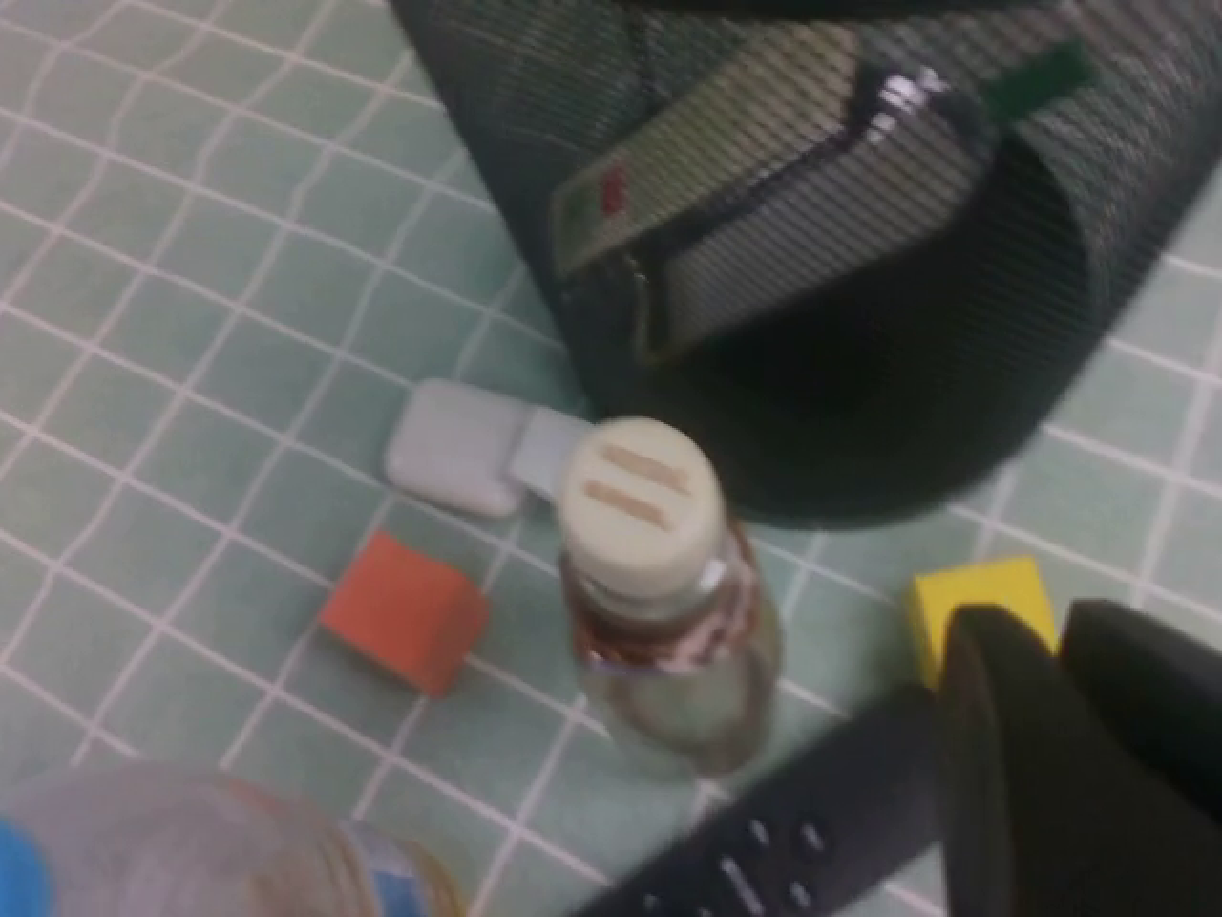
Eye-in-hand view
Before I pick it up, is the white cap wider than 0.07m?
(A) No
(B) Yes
A
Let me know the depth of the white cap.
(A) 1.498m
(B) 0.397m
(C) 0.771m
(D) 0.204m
D
